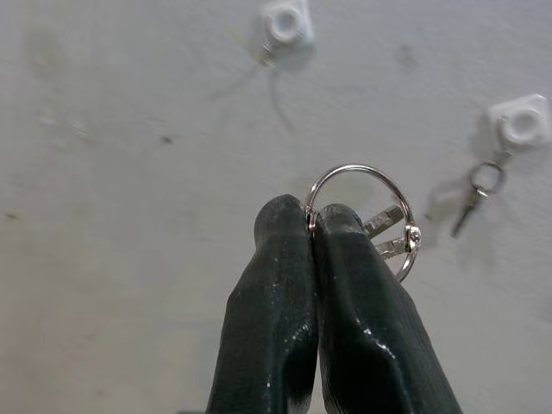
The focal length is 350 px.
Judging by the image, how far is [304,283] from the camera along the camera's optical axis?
6.5cm

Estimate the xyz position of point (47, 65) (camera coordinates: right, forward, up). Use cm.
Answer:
(-26.6, 40.4, 16.3)

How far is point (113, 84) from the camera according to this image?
389 millimetres

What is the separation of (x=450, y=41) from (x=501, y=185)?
137mm

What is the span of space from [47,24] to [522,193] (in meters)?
0.528

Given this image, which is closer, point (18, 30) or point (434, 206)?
point (434, 206)

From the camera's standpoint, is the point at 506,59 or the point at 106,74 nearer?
the point at 506,59

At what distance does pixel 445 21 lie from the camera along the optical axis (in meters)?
0.302

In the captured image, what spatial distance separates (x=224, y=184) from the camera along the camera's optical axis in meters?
0.384

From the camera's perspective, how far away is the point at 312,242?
3.39 inches

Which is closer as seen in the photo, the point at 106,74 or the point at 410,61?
the point at 410,61

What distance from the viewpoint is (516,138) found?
30.5 cm

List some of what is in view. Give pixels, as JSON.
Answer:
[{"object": "silver key ring", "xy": [405, 246]}]

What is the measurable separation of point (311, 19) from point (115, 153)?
0.867 feet

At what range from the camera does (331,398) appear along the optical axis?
0.065 meters

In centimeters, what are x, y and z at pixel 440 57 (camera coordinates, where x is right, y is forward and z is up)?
(14.7, 30.8, 13.2)

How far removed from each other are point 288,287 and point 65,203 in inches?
18.26

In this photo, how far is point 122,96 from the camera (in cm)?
39.0
